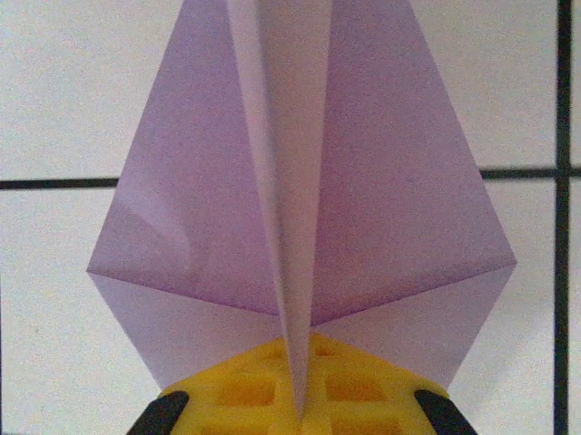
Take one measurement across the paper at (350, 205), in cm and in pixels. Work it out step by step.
Physical size ≈ 12.7 cm
Edge pixels: (112, 205), (490, 205)
Size in the image = 490 - 112 = 378 px
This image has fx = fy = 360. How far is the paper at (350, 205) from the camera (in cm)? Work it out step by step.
Distance = focal length × physical size / size in the image = 360 × 12.7 / 378 = 12.1 cm
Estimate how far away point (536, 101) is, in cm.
10.5
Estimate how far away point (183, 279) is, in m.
0.12
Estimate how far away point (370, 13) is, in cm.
10.8
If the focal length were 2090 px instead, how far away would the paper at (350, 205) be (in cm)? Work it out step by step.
Distance = focal length × physical size / size in the image = 2090 × 12.7 / 378 = 70.2 cm
